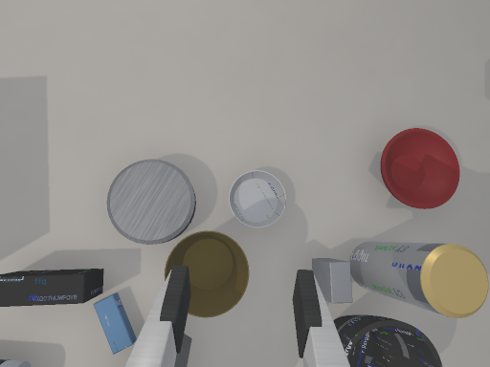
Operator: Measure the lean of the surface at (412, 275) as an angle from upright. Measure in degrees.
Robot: 0°.
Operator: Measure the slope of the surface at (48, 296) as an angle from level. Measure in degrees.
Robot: 0°.
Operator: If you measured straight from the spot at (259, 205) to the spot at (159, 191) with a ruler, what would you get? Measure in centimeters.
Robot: 10.9 centimetres.
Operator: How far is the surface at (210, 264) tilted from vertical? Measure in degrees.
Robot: 90°.
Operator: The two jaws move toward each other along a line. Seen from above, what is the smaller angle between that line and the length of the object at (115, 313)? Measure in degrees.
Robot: 63°.
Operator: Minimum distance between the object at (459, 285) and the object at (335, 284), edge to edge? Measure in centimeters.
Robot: 2.1 centimetres.
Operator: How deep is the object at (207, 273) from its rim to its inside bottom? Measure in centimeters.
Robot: 9.1 centimetres.
